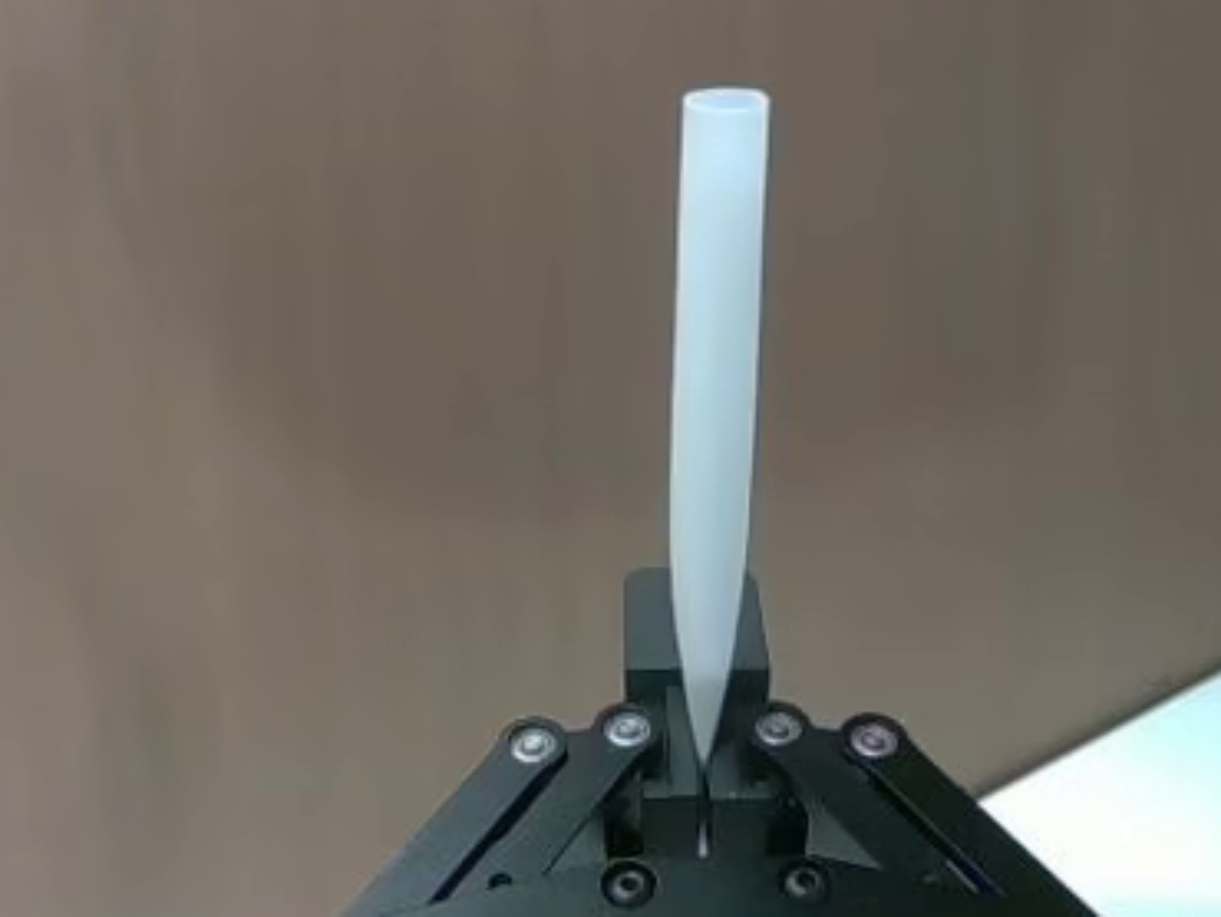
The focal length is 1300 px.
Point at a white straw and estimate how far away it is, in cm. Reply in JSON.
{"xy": [721, 120], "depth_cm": 15.4}
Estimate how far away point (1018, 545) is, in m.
0.655
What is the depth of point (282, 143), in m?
0.381
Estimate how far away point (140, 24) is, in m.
0.350
